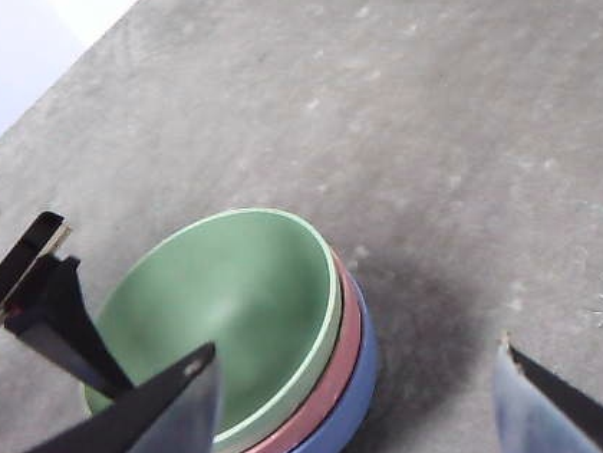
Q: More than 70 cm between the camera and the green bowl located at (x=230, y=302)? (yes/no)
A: No.
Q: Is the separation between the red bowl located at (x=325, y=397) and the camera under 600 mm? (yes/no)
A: Yes.
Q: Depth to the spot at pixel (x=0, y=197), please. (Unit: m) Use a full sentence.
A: The spot at pixel (x=0, y=197) is at a depth of 0.761 m.
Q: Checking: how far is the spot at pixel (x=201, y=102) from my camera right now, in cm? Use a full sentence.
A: The depth of the spot at pixel (x=201, y=102) is 70.7 cm.
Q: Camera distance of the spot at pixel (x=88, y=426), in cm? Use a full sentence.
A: In this image, the depth of the spot at pixel (x=88, y=426) is roughly 9.5 cm.
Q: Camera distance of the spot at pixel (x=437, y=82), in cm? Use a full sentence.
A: From the lens, the spot at pixel (x=437, y=82) is about 56.2 cm away.
